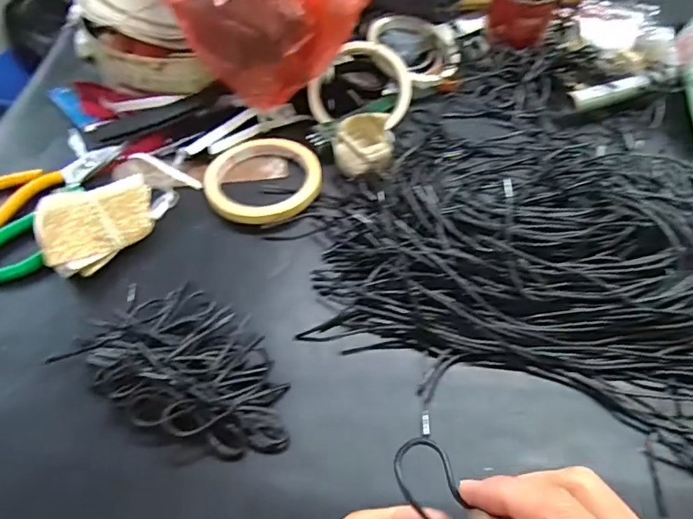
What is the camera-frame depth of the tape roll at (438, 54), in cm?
50.2
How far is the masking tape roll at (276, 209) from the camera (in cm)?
41.7
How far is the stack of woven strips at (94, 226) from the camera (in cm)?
38.2
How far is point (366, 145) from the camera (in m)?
0.407
